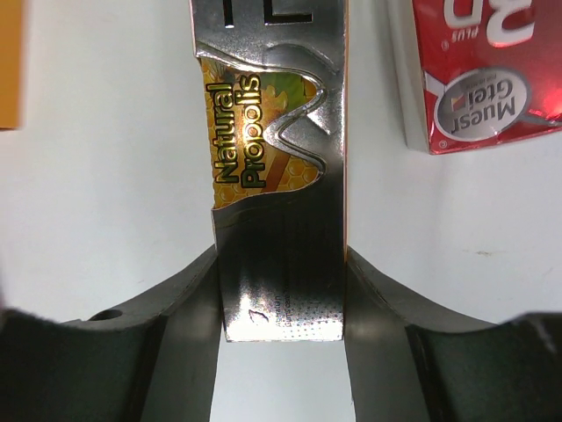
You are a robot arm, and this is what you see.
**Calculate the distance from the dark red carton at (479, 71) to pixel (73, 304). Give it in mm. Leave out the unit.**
266

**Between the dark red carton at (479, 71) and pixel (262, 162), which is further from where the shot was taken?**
dark red carton at (479, 71)

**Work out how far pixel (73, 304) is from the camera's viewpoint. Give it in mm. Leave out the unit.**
229

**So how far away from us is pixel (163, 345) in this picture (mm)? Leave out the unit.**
71

